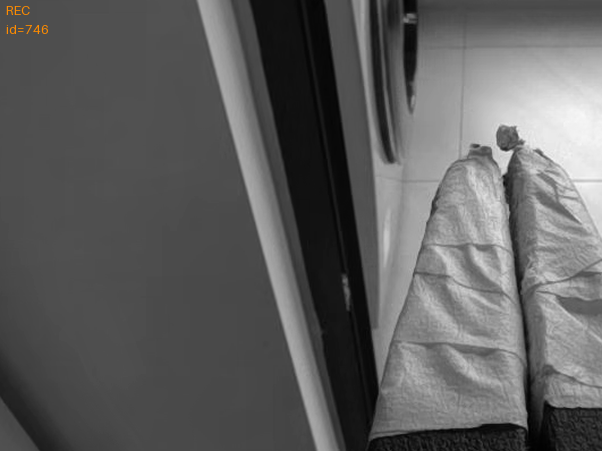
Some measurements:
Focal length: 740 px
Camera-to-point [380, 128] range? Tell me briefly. About 44.5 inches from the camera.
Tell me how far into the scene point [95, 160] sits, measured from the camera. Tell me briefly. Somewhere near 22.9 inches.
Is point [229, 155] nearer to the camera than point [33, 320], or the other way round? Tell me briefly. Closer: point [229, 155]
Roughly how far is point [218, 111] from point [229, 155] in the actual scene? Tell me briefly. Somewhere around 1.5 inches.
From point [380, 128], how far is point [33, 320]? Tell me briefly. 23.0 inches or so.
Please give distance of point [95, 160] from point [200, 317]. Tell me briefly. 7.2 inches
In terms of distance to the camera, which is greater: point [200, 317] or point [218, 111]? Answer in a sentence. Point [200, 317] is the farther one.
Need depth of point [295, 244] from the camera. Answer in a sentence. That's 28.6 inches.
